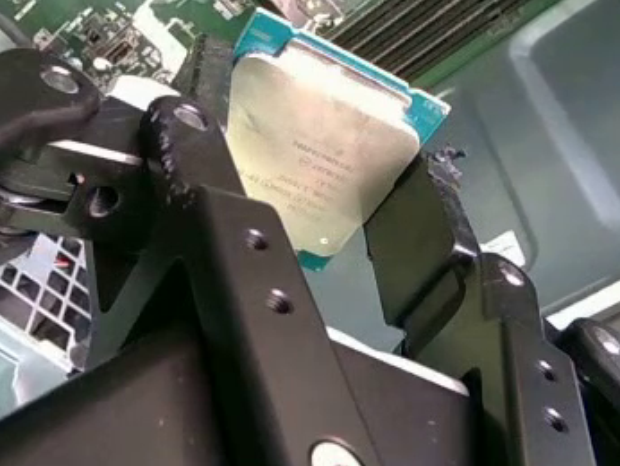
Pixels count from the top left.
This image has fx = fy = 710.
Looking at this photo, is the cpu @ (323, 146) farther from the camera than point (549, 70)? no
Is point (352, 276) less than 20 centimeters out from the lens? no
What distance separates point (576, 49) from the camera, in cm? 27.4 centimeters
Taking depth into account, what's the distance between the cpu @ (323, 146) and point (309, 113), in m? 0.008 meters
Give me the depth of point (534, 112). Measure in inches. 10.4 inches
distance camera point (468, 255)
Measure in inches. 5.0 inches
